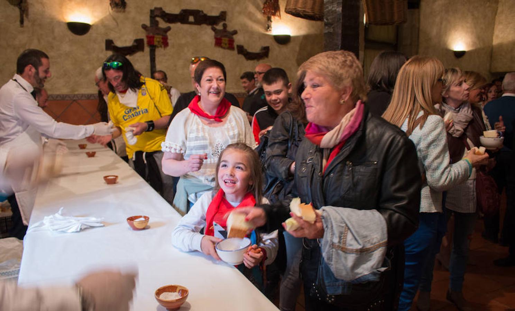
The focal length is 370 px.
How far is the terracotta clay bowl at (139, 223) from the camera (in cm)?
200.4
